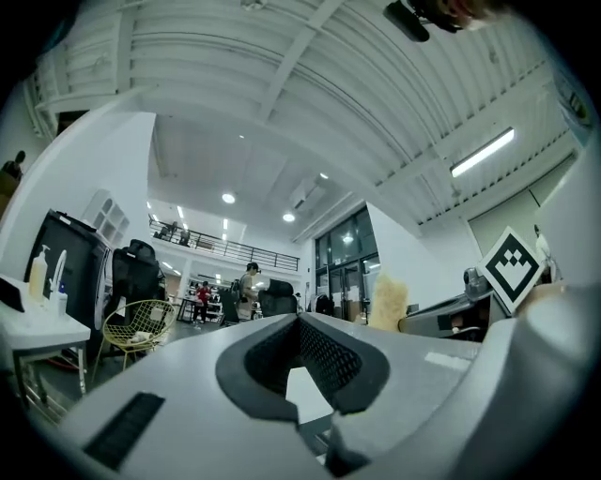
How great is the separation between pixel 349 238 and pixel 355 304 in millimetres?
2394

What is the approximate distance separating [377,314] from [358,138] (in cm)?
194.0

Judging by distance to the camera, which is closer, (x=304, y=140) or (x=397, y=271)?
(x=304, y=140)

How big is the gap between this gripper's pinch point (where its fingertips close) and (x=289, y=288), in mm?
1566

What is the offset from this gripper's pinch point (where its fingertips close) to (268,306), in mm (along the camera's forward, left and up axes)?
(1189, 304, -575)

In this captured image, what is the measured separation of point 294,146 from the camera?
1.37 meters

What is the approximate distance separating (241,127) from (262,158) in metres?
3.74

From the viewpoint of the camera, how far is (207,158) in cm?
421.3

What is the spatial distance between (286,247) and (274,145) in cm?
608.9

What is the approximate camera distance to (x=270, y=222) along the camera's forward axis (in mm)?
7034

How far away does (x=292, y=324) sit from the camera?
0.09 m

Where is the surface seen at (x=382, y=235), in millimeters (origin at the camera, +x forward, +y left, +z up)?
(3738, -2422, 178)

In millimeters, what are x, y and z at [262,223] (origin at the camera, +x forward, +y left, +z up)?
(6853, 1779, 909)

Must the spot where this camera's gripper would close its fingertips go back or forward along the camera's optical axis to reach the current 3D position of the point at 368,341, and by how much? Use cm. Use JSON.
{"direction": "back", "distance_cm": 5.1}

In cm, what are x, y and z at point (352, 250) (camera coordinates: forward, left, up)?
(493.8, -195.6, -32.2)

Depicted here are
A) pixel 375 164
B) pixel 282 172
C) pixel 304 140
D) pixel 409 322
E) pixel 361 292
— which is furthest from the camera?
pixel 282 172

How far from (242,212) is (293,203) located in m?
2.54

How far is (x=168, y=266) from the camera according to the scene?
4440mm

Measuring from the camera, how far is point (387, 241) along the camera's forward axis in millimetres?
3567

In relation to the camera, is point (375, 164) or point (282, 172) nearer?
point (375, 164)

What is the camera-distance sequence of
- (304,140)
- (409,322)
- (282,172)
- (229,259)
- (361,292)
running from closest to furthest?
(409,322)
(304,140)
(361,292)
(282,172)
(229,259)

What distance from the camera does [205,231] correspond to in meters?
5.67

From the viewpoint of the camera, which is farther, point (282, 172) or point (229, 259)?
point (229, 259)

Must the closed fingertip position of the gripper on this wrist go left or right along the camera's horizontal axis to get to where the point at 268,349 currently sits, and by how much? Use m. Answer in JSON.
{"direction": "left", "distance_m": 0.025}

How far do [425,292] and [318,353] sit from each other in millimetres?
3748

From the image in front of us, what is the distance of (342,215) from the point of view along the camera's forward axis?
5365 mm

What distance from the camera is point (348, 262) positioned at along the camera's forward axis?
488.0 centimetres
